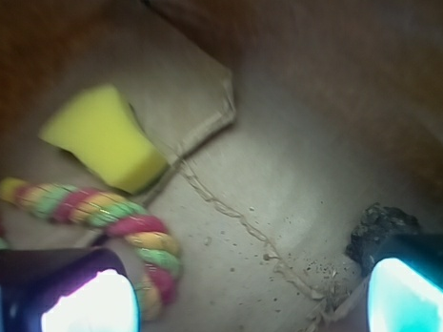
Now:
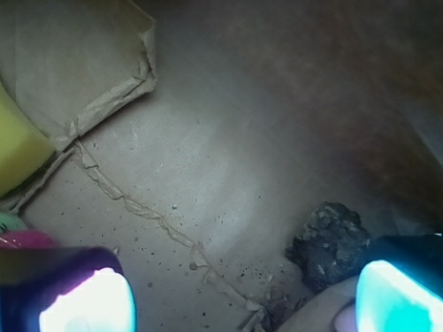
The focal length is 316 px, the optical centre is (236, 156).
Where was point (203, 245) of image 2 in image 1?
[274, 240]
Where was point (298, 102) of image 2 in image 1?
[350, 121]
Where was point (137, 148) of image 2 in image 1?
[224, 164]
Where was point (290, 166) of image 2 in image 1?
[349, 177]
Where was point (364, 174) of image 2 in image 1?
[419, 180]
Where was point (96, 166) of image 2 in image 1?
[195, 176]
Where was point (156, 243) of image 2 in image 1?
[237, 237]
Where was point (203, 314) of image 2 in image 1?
[274, 299]
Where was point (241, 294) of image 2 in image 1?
[307, 285]
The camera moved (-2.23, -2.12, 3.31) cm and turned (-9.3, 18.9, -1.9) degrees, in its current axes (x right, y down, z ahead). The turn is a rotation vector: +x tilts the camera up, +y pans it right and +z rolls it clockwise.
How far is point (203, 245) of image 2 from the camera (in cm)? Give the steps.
Match in image 1: (274, 240)
Lens distortion: small
Corrected for the turn = (274, 240) rotated by (9.3, -18.9, 1.9) degrees = (167, 187)
Parallax in y = 187 - 245 = -58 px
Pixels from centre = 187 - 156 = 31 px
Depth = (focal length × move down - pixels from centre × move ahead) / parallax = (316 × (-2.12) - 31 × 3.31) / (-58) = (-669.92 - 102.61) / (-58) = -772.53 / (-58) = 13.3 cm
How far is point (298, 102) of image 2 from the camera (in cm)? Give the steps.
Match in image 1: (350, 121)
Lens distortion: small
Corrected for the turn = (350, 121) rotated by (9.3, -18.9, 1.9) degrees = (245, 73)
Parallax in x = 245 - 298 = -53 px
Pixels from centre = 245 - 236 = 9 px
Depth = (focal length × move right - pixels from centre × move ahead) / parallax = (316 × (-2.23) - 9 × 3.31) / (-53) = (-704.68 - 29.79) / (-53) = -734.47 / (-53) = 13.9 cm
